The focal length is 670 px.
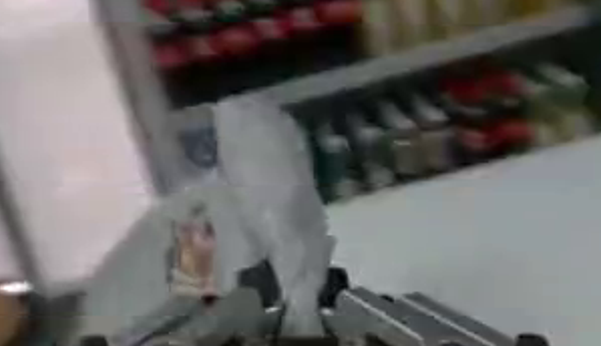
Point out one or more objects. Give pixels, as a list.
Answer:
- shirt [246, 190]

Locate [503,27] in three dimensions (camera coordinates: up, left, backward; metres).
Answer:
(0.296, -0.407, -1.352)

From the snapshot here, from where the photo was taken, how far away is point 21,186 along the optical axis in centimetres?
205.1

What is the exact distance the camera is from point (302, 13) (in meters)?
1.322

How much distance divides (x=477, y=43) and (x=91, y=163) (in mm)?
1251

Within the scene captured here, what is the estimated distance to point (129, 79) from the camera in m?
1.241

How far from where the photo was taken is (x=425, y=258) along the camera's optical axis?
525 mm

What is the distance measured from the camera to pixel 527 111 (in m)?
1.433

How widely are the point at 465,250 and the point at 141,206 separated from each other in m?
1.706

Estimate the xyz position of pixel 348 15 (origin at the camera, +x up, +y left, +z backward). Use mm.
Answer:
(320, -95, -1333)

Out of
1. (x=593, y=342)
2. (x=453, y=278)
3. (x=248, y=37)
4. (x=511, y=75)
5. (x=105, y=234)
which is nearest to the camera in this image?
(x=593, y=342)

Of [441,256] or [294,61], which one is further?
[294,61]

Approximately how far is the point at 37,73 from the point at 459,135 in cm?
125.1

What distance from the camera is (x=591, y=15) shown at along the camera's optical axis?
1.337 meters

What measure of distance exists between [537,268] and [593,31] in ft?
3.443

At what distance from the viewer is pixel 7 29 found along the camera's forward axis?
6.152 ft

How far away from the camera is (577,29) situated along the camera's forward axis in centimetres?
141.2

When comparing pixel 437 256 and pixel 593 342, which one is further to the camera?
pixel 437 256
